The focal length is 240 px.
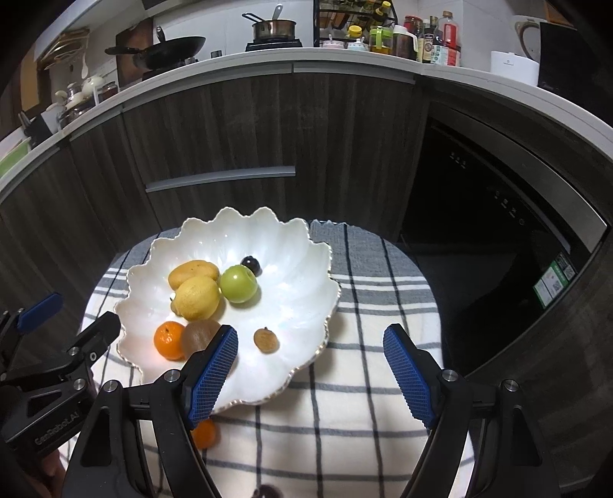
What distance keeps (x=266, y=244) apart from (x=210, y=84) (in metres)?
0.554

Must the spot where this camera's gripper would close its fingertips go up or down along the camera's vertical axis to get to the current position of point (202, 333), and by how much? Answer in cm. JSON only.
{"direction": "down", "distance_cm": 3.5}

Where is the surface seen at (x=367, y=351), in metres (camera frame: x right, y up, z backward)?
(0.068, -0.104, -0.263)

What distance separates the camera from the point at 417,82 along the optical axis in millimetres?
492

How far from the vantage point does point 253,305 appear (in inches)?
11.77

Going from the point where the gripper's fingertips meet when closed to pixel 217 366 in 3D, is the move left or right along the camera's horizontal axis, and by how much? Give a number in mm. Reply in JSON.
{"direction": "left", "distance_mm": 40}

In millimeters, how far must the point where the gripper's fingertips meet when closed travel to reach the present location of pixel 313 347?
92

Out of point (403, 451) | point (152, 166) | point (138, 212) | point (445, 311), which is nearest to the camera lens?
point (403, 451)

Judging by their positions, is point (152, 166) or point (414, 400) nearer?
point (414, 400)

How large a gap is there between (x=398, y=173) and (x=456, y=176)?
0.940 ft

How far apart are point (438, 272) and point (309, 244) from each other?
19.39 inches

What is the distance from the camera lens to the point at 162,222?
2.746 ft

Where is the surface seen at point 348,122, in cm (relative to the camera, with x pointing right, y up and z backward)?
(11.5, 41.9, -60.9)

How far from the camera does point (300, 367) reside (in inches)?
7.66

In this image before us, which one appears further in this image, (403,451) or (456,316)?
(456,316)

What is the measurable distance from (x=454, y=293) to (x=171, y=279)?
61.8cm

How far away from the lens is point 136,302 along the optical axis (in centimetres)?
25.2

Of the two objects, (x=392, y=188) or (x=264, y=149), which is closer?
(x=264, y=149)

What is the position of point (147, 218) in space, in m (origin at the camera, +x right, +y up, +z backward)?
(-0.687, 0.189, -0.816)

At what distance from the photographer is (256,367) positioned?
0.241m

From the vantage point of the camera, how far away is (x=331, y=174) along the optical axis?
74.2cm

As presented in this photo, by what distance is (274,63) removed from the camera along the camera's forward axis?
46.7cm

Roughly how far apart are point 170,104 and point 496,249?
0.931m

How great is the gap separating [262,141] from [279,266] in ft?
1.652

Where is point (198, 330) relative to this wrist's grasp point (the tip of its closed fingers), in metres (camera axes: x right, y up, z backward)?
(-0.116, -0.032, -0.089)

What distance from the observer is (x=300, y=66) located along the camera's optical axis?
476 mm

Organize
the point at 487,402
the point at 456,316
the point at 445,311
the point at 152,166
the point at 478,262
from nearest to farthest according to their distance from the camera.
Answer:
1. the point at 487,402
2. the point at 478,262
3. the point at 456,316
4. the point at 445,311
5. the point at 152,166
